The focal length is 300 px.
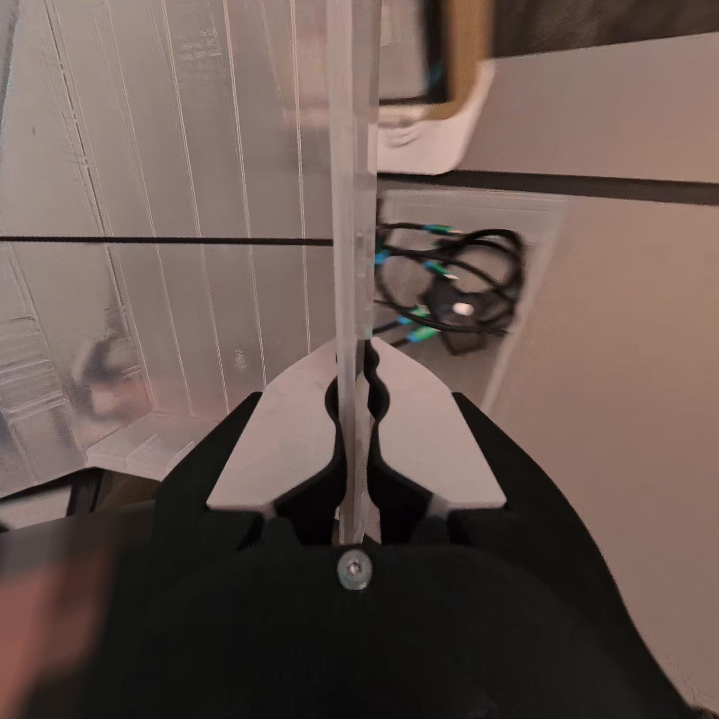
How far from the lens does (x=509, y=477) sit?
6.9 cm

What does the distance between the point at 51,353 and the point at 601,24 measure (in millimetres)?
1639

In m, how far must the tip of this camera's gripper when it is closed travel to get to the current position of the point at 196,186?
0.131

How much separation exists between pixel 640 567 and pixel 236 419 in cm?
48.7

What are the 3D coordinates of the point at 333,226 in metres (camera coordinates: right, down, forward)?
(-0.007, -0.038, 0.087)

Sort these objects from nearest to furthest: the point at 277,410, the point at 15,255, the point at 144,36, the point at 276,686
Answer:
the point at 276,686 < the point at 277,410 < the point at 144,36 < the point at 15,255

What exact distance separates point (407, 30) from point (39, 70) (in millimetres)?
299

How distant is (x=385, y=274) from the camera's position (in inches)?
20.18

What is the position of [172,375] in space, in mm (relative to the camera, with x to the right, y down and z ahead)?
(-135, 12, 218)

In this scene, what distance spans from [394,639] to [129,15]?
268 mm

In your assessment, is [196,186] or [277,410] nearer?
[277,410]

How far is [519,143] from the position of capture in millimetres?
419

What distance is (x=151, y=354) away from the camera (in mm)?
215

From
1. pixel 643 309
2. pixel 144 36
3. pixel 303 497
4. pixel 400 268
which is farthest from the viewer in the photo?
pixel 400 268

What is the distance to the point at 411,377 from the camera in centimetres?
10.1

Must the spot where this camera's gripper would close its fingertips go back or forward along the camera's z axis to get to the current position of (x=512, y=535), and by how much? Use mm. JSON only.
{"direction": "back", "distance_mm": 87}

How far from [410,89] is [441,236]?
0.187 metres

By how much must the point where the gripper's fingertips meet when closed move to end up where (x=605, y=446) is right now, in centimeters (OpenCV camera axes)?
(29.6, 11.1, 21.6)

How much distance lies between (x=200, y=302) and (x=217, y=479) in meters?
0.161

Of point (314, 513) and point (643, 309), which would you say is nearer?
point (314, 513)

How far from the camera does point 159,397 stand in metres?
0.228

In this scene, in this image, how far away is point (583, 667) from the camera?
0.040 metres

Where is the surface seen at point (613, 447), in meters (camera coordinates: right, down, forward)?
(0.301, 0.104, 0.356)

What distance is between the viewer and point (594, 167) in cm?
37.5

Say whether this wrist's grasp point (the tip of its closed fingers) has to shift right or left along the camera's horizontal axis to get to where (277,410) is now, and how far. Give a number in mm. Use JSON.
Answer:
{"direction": "left", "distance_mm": 23}

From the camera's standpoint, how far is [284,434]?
0.265ft

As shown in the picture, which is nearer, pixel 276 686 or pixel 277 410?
pixel 276 686
